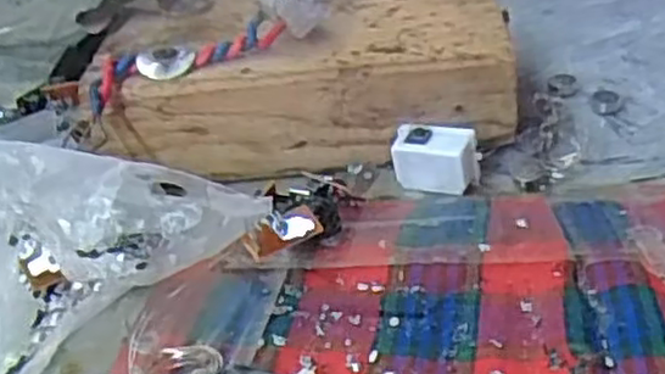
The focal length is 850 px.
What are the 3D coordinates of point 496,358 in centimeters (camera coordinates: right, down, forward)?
(4.1, 4.3, 20.8)

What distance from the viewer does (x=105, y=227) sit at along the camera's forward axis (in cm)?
22.3

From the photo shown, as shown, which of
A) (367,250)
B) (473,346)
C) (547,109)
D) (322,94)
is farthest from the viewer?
(547,109)

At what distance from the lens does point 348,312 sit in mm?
228

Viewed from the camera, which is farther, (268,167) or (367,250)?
(268,167)

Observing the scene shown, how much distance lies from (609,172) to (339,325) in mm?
114

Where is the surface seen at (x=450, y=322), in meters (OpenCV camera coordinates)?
(0.031, 0.036, 0.222)

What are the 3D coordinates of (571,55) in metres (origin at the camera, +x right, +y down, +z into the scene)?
(0.102, -0.056, 0.356)

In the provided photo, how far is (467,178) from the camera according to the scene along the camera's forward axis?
27.1 cm

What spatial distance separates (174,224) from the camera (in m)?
0.22

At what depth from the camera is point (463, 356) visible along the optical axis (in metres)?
0.21

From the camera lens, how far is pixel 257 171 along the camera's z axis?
294 millimetres

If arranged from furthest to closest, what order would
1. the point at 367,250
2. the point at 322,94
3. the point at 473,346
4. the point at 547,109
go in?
the point at 547,109 > the point at 322,94 > the point at 367,250 > the point at 473,346

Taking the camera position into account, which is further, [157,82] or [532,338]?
[157,82]

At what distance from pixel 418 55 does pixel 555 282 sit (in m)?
0.09

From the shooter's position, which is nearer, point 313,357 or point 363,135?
point 313,357

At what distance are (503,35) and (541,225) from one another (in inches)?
2.84

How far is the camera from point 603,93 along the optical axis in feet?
1.05

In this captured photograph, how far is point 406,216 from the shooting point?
0.864 ft

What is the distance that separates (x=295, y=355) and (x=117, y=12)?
0.16 metres

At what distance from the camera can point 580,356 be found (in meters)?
0.20

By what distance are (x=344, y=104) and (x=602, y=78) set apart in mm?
120
